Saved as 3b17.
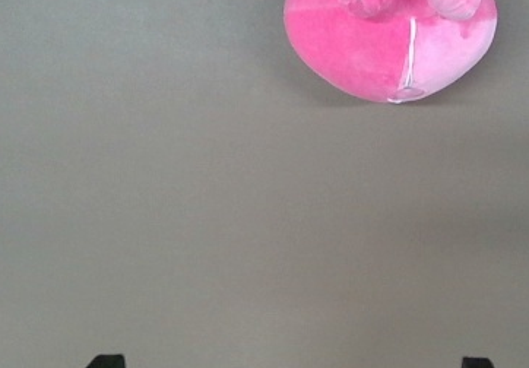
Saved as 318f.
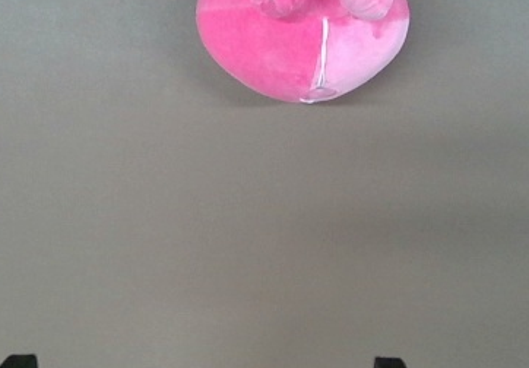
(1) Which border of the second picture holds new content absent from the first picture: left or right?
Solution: Right.
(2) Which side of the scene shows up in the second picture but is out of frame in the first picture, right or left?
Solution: Right.
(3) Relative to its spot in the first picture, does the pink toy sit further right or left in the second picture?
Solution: Left.
